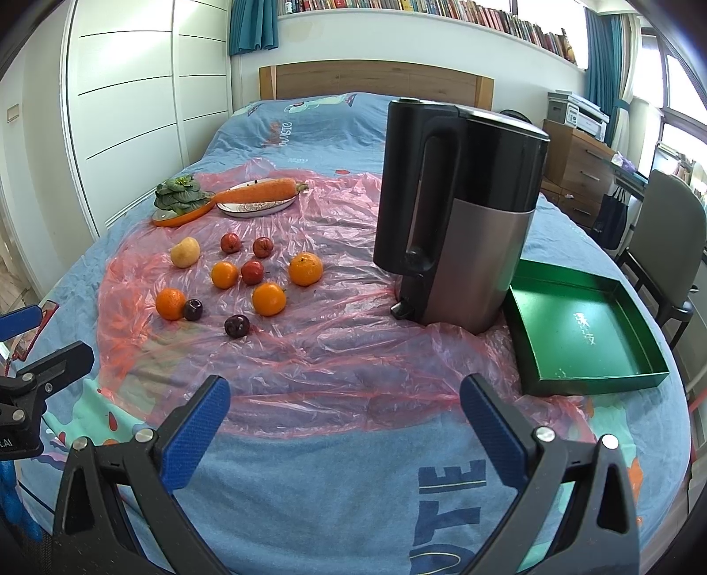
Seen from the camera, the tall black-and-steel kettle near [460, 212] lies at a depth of 0.213 meters.
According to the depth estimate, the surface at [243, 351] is 0.267 meters from the camera.
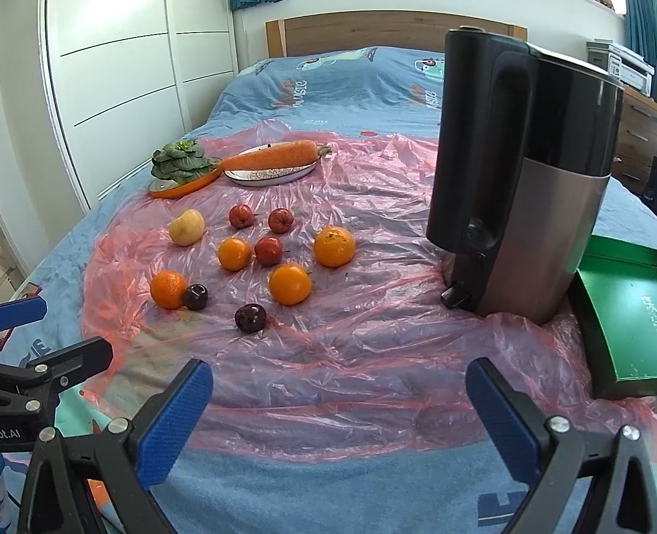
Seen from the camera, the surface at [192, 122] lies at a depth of 1.350 meters.
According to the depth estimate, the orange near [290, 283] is 0.279 meters from the camera.
